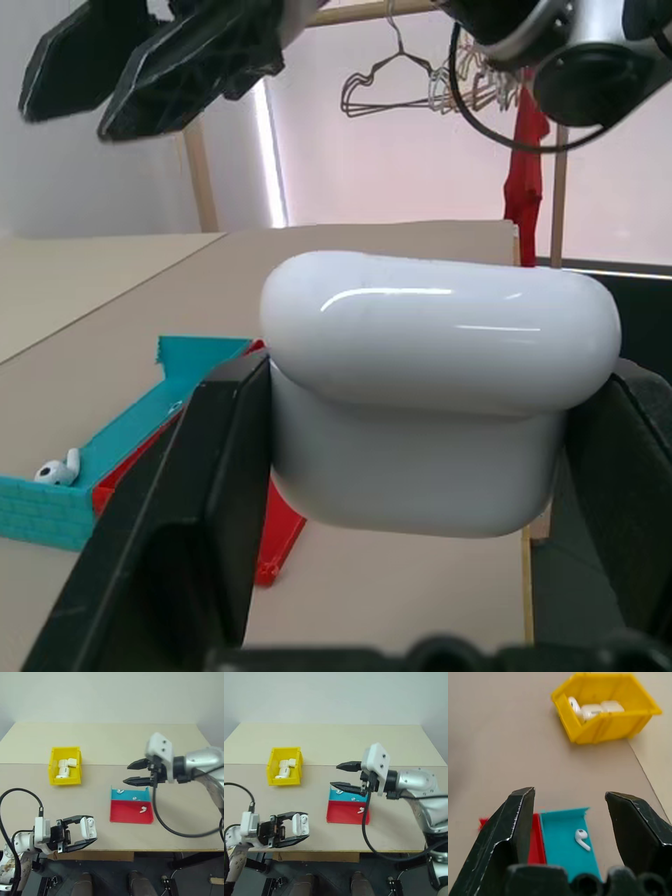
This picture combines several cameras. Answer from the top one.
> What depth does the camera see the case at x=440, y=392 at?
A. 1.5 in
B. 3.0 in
B.
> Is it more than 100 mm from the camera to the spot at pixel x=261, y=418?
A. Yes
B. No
B.
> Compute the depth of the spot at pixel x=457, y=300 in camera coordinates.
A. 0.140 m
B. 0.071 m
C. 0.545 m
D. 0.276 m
B.
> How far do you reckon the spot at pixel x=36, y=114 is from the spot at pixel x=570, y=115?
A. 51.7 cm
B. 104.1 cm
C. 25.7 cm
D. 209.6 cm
C.
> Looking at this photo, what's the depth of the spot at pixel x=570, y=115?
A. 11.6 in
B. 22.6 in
A.
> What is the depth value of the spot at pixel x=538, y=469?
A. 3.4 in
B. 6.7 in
A.
